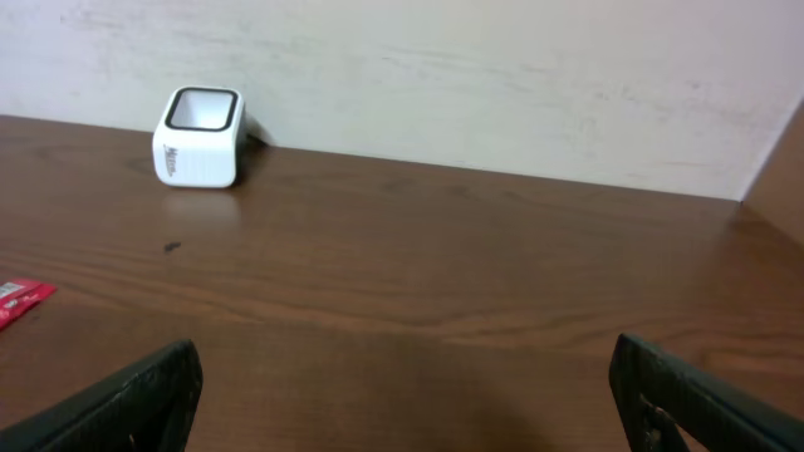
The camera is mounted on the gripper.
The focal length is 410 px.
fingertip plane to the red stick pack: 18 cm
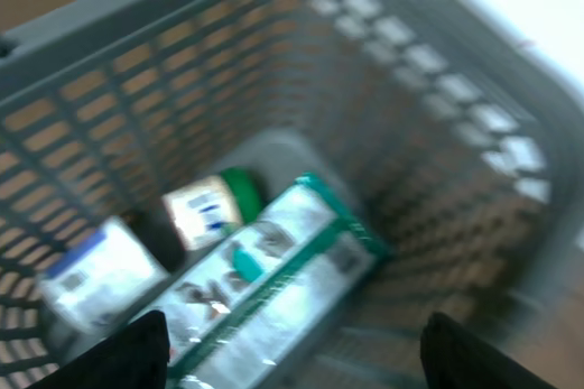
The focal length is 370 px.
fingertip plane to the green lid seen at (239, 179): 29 cm
